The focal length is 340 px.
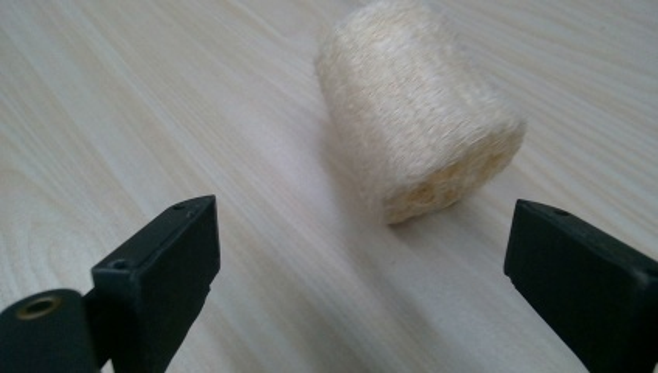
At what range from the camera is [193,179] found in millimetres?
159

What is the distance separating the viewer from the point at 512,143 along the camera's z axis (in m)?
0.111

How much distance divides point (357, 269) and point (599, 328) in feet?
0.284

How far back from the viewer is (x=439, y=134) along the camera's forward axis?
102 mm

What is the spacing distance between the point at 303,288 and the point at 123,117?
13.0 centimetres

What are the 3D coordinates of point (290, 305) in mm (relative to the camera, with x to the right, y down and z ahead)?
(-15, 47, 133)

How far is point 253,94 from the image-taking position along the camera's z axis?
0.608 ft

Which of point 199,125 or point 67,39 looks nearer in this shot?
point 199,125

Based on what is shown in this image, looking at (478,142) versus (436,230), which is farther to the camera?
(436,230)

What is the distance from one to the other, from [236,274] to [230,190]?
4.0 cm

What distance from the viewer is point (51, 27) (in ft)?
0.683

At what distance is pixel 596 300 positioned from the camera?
0.209ft

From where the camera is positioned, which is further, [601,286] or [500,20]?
[500,20]

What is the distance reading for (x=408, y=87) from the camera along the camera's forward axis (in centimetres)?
11.2

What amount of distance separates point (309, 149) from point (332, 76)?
45mm

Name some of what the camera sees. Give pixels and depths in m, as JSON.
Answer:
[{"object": "loofah sponge", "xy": [415, 109], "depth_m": 0.108}]

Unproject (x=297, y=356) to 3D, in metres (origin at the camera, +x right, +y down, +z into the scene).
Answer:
(-0.012, 0.063, 0.124)

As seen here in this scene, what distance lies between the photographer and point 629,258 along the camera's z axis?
6.1 centimetres
